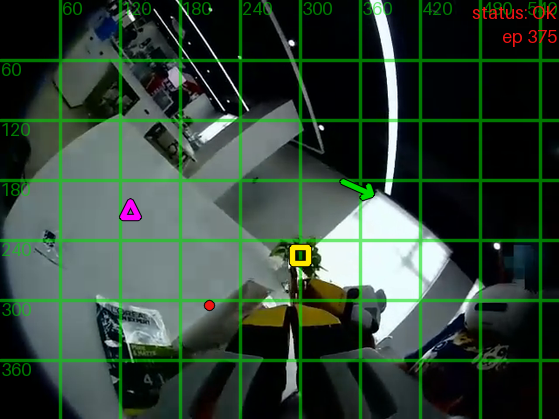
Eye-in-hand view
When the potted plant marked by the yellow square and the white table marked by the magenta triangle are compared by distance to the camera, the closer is the white table.
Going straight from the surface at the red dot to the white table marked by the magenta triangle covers 0.30 m.
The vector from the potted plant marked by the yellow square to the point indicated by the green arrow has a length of 2.10 m.
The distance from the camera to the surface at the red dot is 0.37 m.
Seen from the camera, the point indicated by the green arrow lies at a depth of 2.76 m.
